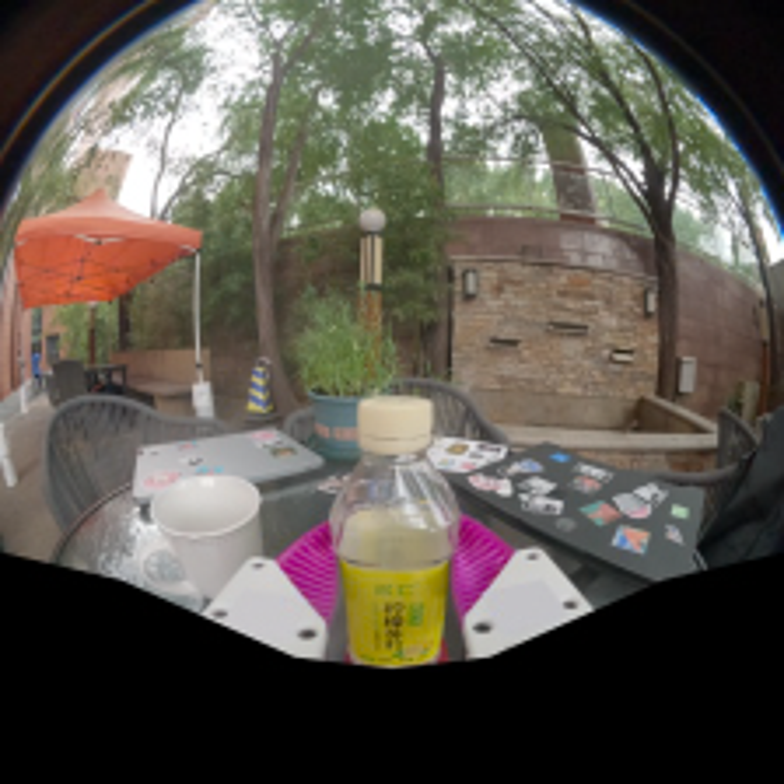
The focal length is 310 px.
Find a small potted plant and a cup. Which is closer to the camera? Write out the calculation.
Small potted plant: at (341, 362), depth ~ 51.1 cm
Cup: at (222, 509), depth ~ 21.0 cm
Depths: 21.0 < 51.1
Closer: cup
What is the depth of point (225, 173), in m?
2.580
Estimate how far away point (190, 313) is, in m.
3.062
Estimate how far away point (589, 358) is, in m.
2.779
